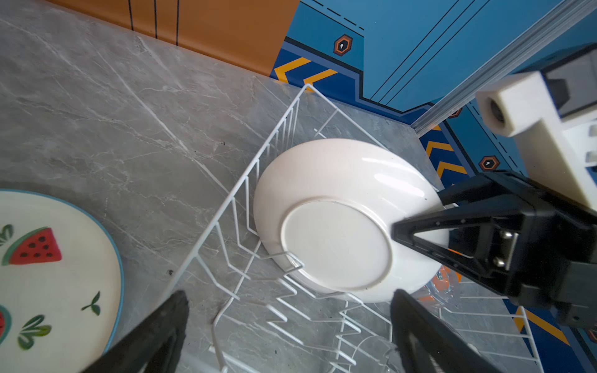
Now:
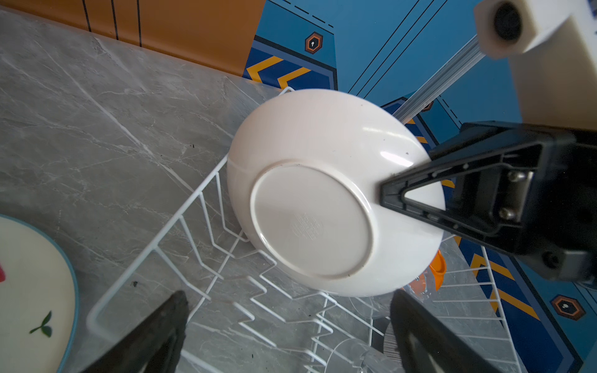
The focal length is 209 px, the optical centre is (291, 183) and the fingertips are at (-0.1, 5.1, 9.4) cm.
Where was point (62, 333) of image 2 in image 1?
[109, 312]
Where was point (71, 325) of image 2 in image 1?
[118, 307]
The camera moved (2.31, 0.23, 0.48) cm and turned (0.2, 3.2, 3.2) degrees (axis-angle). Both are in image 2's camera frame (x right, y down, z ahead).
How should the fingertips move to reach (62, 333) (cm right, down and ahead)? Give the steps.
Same point in image 1: (109, 312)
Lens distortion: small
With the camera's turn undone = (109, 312) rotated by (-0.2, -3.2, -3.2) degrees = (95, 331)
Parallax in x = 95 - 62 = 33 px
Pixels from centre = 95 - 291 = -196 px
Depth = (focal length * move right - pixels from centre * move ahead) / parallax = (209 * 2.31 - (-196) * 0.48) / 33 = (482.79 - (-94.08)) / 33 = 576.87 / 33 = 17.5 cm
Right of the camera: about -19.2 cm
Down from the camera: about 11.8 cm
Offset = (right, down, depth) - fingertips = (-19.2, 11.8, 17.5) - (-0.1, 5.1, 9.4) = (-19.1, 6.7, 8.1) cm
If I closed now, would that point be between the fingertips? no
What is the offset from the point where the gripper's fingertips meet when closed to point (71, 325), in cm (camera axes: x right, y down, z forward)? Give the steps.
Same point in image 1: (118, 307)
Lens distortion: small
With the camera's turn undone = (118, 307) rotated by (-0.2, -3.2, -3.2) degrees = (105, 324)
Parallax in x = 105 - 71 = 34 px
Pixels from centre = 105 - 291 = -186 px
Depth = (focal length * move right - pixels from centre * move ahead) / parallax = (209 * 2.31 - (-186) * 0.48) / 34 = (482.79 - (-89.28)) / 34 = 572.07 / 34 = 16.8 cm
Right of the camera: about -17.6 cm
Down from the camera: about 10.8 cm
Offset = (right, down, depth) - fingertips = (-17.6, 10.8, 16.8) - (-0.1, 5.1, 9.4) = (-17.5, 5.7, 7.4) cm
If I closed now, would that point be between the fingertips? no
